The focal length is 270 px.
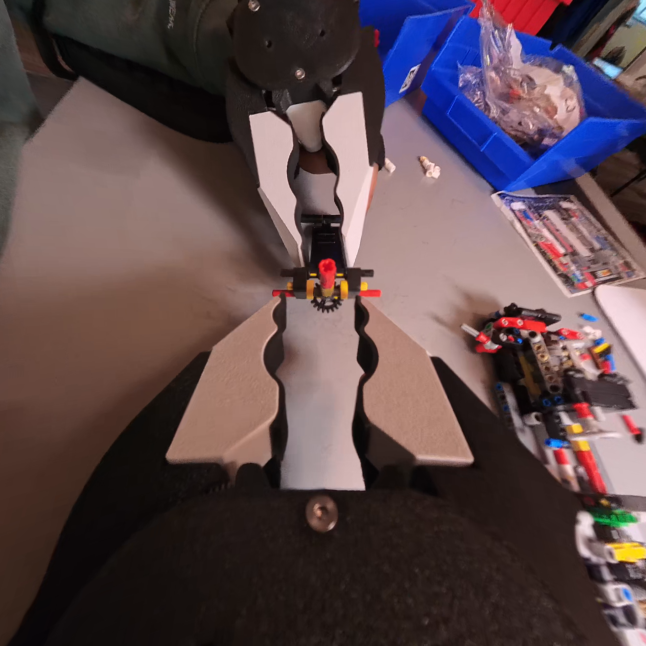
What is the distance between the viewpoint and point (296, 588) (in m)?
0.04

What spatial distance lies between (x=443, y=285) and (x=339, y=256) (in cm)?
12.0

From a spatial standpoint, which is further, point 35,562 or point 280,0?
point 280,0

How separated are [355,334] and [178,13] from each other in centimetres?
28.2

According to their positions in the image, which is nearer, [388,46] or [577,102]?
[577,102]

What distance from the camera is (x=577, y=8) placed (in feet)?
7.10

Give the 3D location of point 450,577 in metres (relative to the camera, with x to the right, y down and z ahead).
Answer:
(0.020, 0.040, 0.042)

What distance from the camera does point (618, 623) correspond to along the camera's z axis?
0.13m

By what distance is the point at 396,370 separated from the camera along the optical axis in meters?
0.09

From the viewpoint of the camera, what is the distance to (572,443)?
0.18 m

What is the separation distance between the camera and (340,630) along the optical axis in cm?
3.8

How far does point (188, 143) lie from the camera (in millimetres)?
244

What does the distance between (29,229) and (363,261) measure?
0.756 feet

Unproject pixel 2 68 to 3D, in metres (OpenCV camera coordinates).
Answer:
(-0.208, -0.165, 0.176)

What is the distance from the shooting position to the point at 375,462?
75 millimetres

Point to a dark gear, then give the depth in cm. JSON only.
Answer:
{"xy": [325, 303], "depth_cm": 16.5}

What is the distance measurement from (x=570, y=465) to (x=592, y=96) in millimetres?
603

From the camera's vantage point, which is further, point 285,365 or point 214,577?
point 285,365
